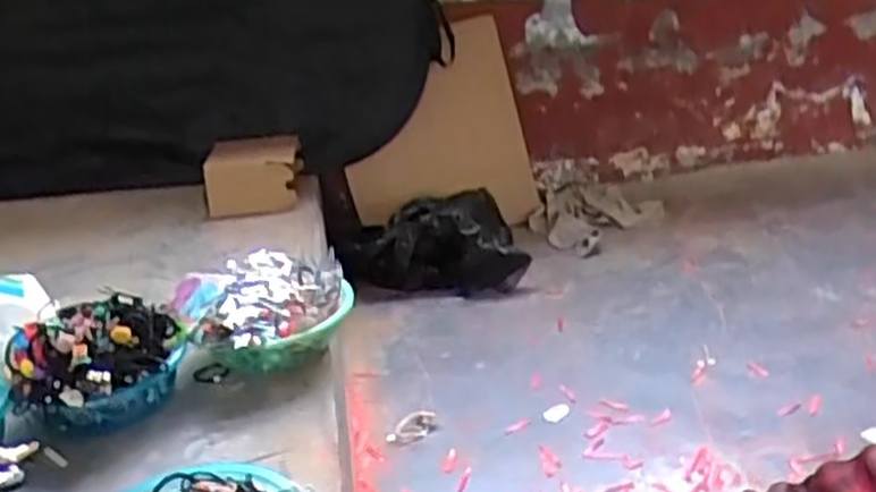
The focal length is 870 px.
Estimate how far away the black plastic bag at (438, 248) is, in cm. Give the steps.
Endpoints: (348, 268), (530, 256)
Real size ≈ 38.4 cm
Size in pixels = √((530 − 348)² + (268 − 256)²) = 182 px
Depth = focal length × real size / size in pixels = 870 × 38.4 / 182 = 183.6 cm
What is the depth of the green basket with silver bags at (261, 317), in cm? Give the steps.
Endpoints: (170, 305), (354, 305)
Real size ≈ 26.2 cm
Size in pixels = 354 − 170 = 184 px
Depth = focal length × real size / size in pixels = 870 × 26.2 / 184 = 123.9 cm
